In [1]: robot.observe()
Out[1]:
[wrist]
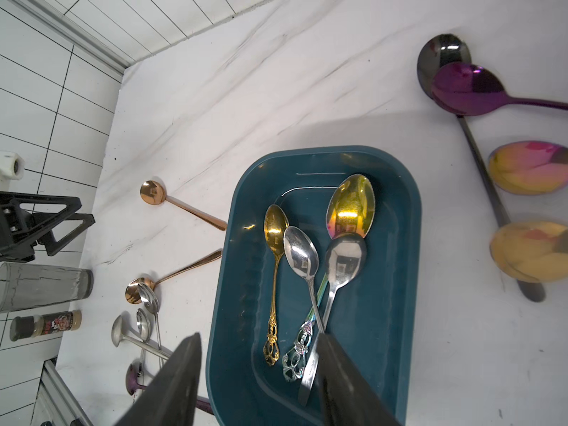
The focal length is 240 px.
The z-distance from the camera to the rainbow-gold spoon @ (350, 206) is 221 millimeters.
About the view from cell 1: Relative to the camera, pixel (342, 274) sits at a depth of 234 millimeters.
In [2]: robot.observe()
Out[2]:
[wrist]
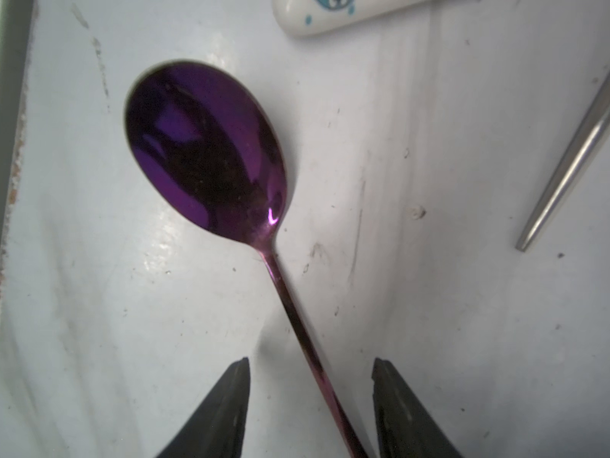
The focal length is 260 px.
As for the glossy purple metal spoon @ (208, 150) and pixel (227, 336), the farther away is pixel (227, 336).
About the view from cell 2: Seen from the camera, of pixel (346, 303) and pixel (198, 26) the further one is pixel (346, 303).
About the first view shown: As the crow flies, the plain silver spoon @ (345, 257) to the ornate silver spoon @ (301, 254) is 43 millimeters.
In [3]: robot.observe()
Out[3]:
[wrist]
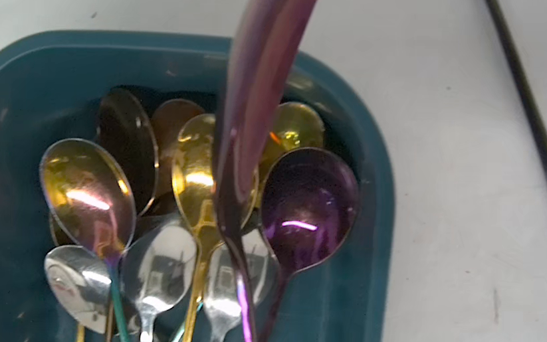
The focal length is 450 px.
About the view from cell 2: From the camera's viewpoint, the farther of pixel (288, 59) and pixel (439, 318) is pixel (439, 318).
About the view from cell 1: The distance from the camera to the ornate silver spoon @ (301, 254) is 249 millimeters.
